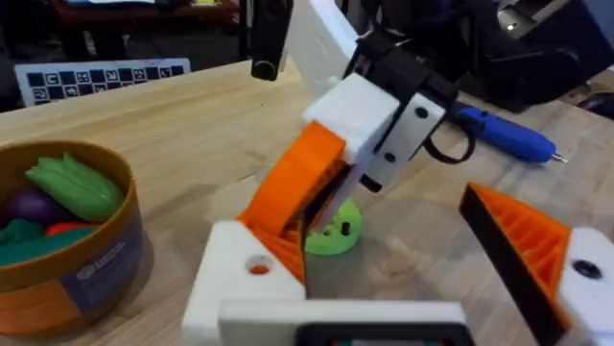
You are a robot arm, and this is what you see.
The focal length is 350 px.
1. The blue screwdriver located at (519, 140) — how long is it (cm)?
19.1
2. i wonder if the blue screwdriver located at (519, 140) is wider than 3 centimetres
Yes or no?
Yes.
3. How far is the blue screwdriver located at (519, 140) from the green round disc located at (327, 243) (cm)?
39.2
